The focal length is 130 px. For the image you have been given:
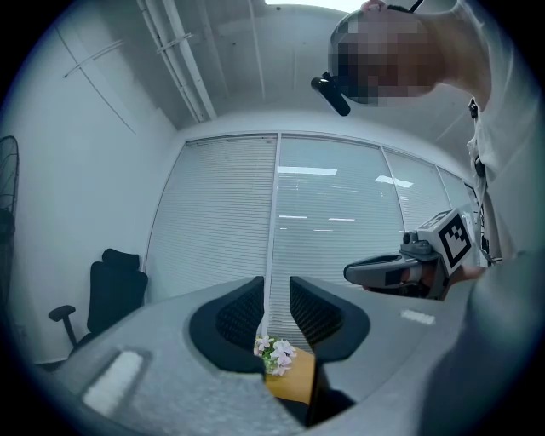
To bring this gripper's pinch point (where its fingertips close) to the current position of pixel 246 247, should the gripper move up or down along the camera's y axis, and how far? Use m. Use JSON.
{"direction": "down", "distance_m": 0.161}

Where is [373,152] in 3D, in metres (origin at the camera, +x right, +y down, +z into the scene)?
(1.029, -0.663, 1.052)

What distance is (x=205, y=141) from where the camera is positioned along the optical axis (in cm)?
120.6

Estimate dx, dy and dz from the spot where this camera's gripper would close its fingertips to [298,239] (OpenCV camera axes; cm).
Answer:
(15.8, 10.6, 73.4)

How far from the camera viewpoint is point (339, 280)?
745 mm

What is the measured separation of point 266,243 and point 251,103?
1799mm

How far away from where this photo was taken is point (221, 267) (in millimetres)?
816

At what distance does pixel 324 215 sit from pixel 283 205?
0.302 m

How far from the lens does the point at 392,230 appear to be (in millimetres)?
813

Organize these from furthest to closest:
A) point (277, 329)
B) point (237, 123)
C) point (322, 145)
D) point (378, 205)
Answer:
point (237, 123)
point (322, 145)
point (378, 205)
point (277, 329)

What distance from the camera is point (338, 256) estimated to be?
0.793m

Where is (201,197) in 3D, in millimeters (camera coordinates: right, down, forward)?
(-607, -159, 991)

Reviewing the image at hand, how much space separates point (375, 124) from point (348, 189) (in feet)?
4.012

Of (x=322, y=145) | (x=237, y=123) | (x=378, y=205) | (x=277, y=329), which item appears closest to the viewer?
(x=277, y=329)

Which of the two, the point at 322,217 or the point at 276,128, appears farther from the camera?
the point at 276,128

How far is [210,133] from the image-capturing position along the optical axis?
48.27 inches

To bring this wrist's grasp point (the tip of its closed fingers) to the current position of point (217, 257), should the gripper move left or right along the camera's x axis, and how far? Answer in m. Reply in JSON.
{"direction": "left", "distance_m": 0.402}

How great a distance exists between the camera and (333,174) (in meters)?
0.983

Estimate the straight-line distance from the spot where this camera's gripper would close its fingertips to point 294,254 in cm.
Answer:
74.5

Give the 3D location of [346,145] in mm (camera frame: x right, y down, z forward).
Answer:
(717, -705, 1084)

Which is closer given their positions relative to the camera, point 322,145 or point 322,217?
point 322,217

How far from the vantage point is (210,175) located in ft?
3.456

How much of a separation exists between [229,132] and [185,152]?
1.796 ft

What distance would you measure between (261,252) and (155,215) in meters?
1.066

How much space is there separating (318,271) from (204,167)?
50.83 inches

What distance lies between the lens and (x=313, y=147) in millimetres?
1082

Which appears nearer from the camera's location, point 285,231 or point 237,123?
point 285,231
